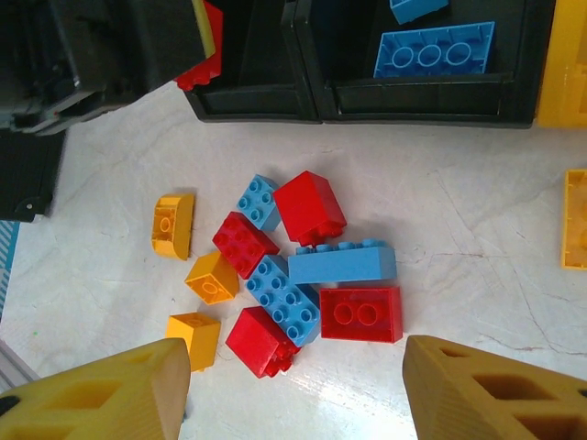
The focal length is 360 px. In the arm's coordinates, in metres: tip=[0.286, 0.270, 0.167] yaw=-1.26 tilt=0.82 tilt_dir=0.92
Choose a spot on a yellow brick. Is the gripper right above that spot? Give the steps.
Yellow brick: pixel (213, 279)
Going straight down, the gripper lands at: (425, 314)
Gap right in the image ≈ -0.161 m
Gap up in the image ≈ 0.024 m
Image right, in the arm's axes = (cos(yaw), sin(yaw)) = (cos(-1.26), sin(-1.26)) = (0.306, -0.952)
Image up, in the arm's axes = (-sin(yaw), cos(yaw)) = (0.952, 0.306)
Move = gap right × image right + gap up × image up = -0.161 × (0.306, -0.952) + 0.024 × (0.952, 0.306) = (-0.026, 0.161) m
Goal = tip + move = (0.286, 0.270) + (-0.026, 0.161) = (0.260, 0.431) m
Length of the move = √((-0.026)² + 0.161²) = 0.163 m
Lined up (within 0.02 m)? 0.163 ≥ 0.02, so no
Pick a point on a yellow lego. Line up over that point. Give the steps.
Yellow lego: pixel (174, 208)
Going straight down, the gripper lands at: (425, 314)
Gap right in the image ≈ -0.206 m
Gap up in the image ≈ 0.088 m
Image right, in the arm's axes = (cos(yaw), sin(yaw)) = (cos(-1.26), sin(-1.26)) = (0.306, -0.952)
Image up, in the arm's axes = (-sin(yaw), cos(yaw)) = (0.952, 0.306)
Move = gap right × image right + gap up × image up = -0.206 × (0.306, -0.952) + 0.088 × (0.952, 0.306) = (0.021, 0.223) m
Goal = tip + move = (0.286, 0.270) + (0.021, 0.223) = (0.307, 0.493) m
Length of the move = √(0.021² + 0.223²) = 0.224 m
Lined up to begin with (within 0.02 m)? 0.224 ≥ 0.02, so no
